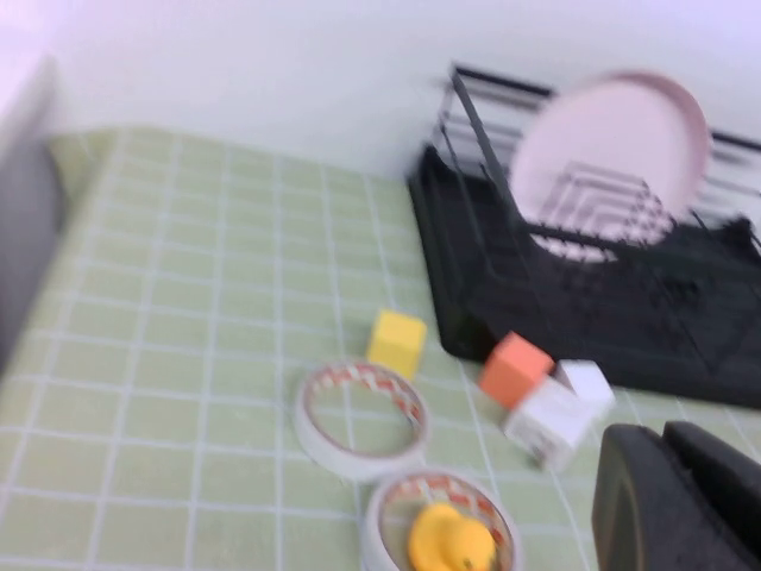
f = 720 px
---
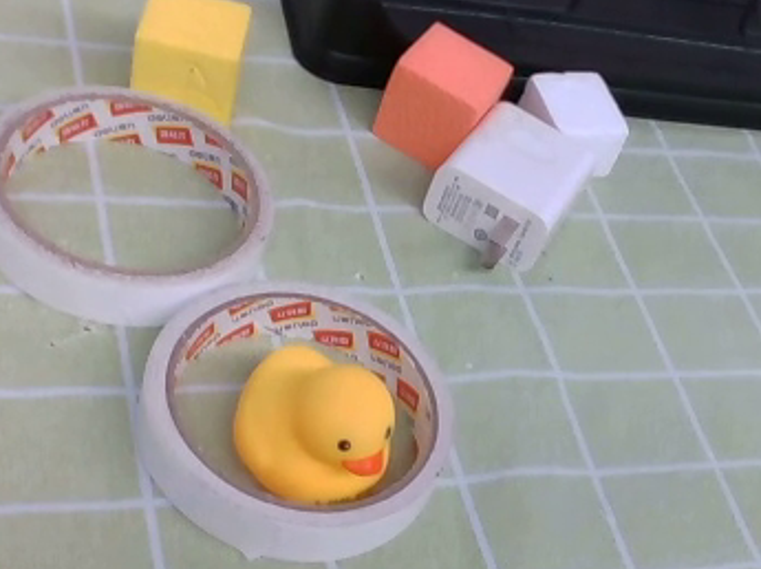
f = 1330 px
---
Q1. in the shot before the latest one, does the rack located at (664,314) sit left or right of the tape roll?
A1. Right.

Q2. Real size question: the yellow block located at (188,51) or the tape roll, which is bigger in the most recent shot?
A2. The tape roll.

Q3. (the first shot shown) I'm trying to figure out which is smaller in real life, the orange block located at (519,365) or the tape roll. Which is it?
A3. The orange block.

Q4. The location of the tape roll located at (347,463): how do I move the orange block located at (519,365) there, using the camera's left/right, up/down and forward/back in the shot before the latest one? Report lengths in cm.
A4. Left by 12 cm; down by 5 cm; back by 8 cm.

